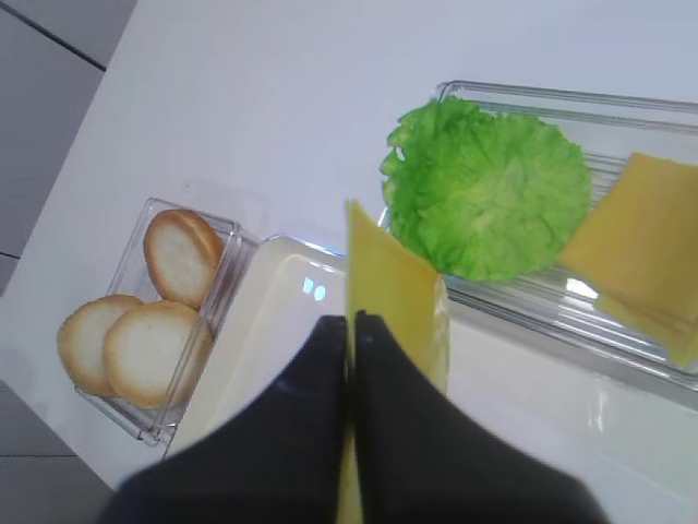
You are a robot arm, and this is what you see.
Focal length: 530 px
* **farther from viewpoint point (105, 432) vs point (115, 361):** Point (105, 432)
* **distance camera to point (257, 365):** 46.2cm
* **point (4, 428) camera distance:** 110.2cm
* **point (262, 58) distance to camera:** 58.9cm
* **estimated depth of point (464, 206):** 35.7cm
